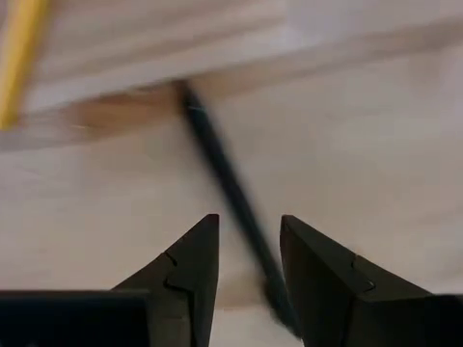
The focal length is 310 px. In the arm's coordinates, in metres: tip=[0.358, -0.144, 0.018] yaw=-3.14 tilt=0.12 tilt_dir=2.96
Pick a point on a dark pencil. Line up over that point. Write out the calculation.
Dark pencil: at (229, 192)
Spot straight below the gripper: (242, 196)
Gap right in the picture ≈ -0.006 m
Gap up in the picture ≈ 0.002 m
Picture right, in the arm's axes = (cos(yaw), sin(yaw)) = (cos(-3.14), sin(-3.14)) = (-1.000, -0.002)
Picture up, in the arm's axes = (-sin(yaw), cos(yaw)) = (0.002, -1.000)
Move = gap right × picture right + gap up × picture up = -0.006 × (-1.000, -0.002) + 0.002 × (0.002, -1.000) = (0.006, -0.002) m
Target = tip + move = (0.358, -0.144) + (0.006, -0.002) = (0.364, -0.146) m
Length of the move = √(0.006² + (-0.002)²) = 0.006 m
Lined up before moving (within 0.02 m)? 0.006 < 0.02, so yes
